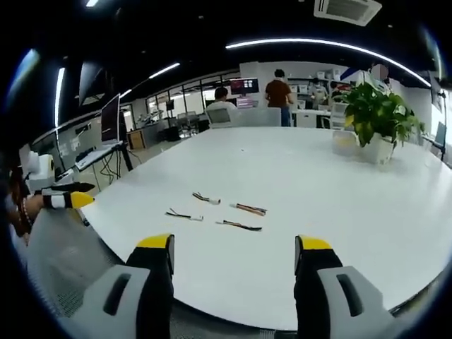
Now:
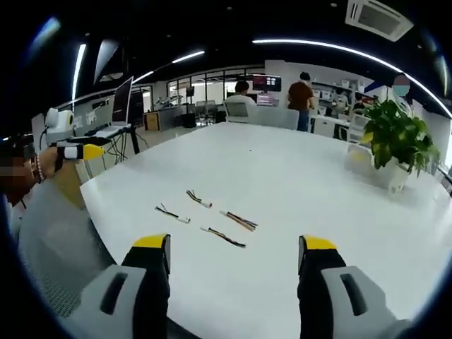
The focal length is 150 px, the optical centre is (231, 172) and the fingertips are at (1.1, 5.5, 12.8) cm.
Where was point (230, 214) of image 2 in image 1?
[240, 205]
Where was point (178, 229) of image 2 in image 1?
[192, 227]
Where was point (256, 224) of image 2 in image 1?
[265, 209]
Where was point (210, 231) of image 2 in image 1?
[225, 223]
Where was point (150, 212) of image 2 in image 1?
[160, 218]
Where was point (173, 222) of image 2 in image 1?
[186, 222]
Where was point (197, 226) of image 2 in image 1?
[212, 221]
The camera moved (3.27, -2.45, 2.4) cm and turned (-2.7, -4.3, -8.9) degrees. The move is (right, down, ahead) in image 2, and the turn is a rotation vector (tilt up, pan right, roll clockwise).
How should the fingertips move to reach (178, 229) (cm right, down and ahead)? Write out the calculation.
In image 1: (192, 227)
Lens distortion: too large to triangulate
Estimated depth: about 25.9 cm
Right of the camera: about -10.2 cm
Down from the camera: about 11.0 cm
Offset = (right, down, depth) - fingertips = (-10.2, 11.0, 25.9) - (1.1, 5.5, 12.8) = (-11.3, 5.5, 13.1) cm
Would the fingertips close on that exact spot? no
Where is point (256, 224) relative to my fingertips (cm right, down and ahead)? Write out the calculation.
In image 1: (265, 209)
Lens distortion: small
With the camera's turn undone = (265, 209) rotated by (2.7, 4.3, 8.9) degrees = (271, 208)
Disparity in y = 208 - 224 = -16 px
Pixels from centre = 208 - 172 = 36 px
Depth = (focal length * move down - pixels from centre * move ahead) / disparity = (150 * (-2.45) - 36 * 2.4) / (-16) = (-367.5 - 86.4) / (-16) = -453.9 / (-16) = 28.4 cm
Right of the camera: about 5.1 cm
Down from the camera: about 10.4 cm
Offset = (right, down, depth) - fingertips = (5.1, 10.4, 28.4) - (1.1, 5.5, 12.8) = (4.0, 4.9, 15.6) cm
Would the fingertips close on that exact spot? no
